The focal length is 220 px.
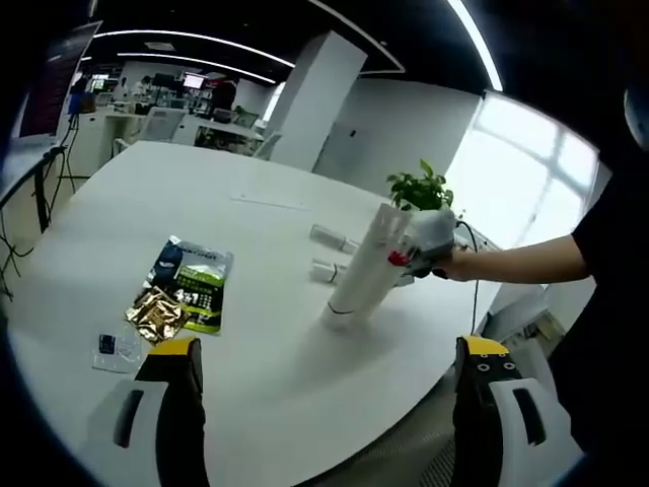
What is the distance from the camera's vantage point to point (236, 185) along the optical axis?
616 millimetres

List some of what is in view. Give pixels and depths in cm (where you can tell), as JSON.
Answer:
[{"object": "potted plant", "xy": [420, 189], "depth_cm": 97.9}, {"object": "tall white tube", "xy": [359, 276], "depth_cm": 25.9}, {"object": "red-collared pump bottle", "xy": [399, 258], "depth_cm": 27.6}, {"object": "white round table", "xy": [122, 203]}, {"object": "small packet", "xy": [112, 345]}]

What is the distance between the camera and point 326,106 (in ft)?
8.894

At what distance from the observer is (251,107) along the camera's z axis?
16.621 ft

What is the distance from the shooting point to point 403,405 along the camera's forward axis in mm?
213

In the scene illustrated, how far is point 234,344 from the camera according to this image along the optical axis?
0.210 metres

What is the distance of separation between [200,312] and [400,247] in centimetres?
27.0

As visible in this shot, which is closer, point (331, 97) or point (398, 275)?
point (398, 275)

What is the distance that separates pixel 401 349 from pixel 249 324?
0.787 ft

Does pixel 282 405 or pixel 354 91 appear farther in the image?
pixel 354 91

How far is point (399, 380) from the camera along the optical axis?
250 millimetres

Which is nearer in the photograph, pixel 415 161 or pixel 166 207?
pixel 166 207

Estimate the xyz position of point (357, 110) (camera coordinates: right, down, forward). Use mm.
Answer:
(518, -2454, 3396)

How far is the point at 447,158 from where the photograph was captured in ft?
7.483

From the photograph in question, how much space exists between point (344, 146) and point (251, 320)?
382.6 cm

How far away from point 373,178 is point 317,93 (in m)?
1.538

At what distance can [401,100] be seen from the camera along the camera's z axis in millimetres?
2749

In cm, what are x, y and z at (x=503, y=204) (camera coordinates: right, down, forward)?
(193.9, -43.3, 178.2)
